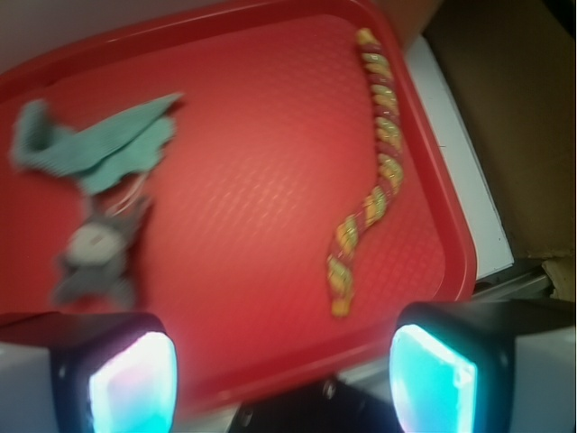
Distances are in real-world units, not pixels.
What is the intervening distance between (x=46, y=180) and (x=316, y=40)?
0.254 meters

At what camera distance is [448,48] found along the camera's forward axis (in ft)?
0.797

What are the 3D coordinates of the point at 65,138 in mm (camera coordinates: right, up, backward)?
(-166, 66, -227)

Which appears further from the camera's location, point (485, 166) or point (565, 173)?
point (485, 166)

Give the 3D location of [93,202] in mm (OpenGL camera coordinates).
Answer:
(-138, 14, -222)

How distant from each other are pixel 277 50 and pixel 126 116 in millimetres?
137

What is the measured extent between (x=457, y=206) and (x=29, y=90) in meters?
0.366

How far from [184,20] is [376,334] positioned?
0.293 m

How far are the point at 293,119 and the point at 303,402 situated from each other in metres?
0.212

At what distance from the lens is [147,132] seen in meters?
0.232

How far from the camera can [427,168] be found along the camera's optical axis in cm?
23.0

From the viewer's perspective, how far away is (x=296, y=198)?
23.3 cm

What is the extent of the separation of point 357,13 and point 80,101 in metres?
0.249

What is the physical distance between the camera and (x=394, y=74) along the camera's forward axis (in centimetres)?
23.8

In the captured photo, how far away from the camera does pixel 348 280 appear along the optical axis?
0.699 ft

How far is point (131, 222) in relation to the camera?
21.0 cm

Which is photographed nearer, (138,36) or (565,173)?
(565,173)

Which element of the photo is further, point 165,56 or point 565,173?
point 165,56

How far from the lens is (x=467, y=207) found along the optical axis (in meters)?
0.242

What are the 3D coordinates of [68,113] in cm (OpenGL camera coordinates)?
(-17.0, 8.9, -23.4)

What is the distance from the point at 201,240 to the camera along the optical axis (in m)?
0.225
